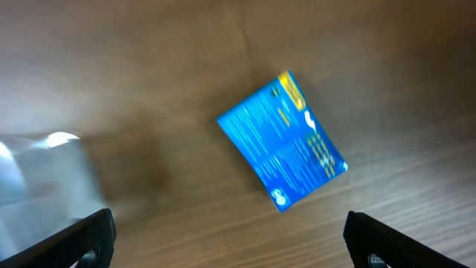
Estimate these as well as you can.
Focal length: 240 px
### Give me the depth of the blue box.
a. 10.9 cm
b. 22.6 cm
b

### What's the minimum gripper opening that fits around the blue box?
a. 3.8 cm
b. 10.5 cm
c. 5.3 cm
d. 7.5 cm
d

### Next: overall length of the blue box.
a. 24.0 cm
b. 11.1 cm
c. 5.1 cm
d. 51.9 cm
b

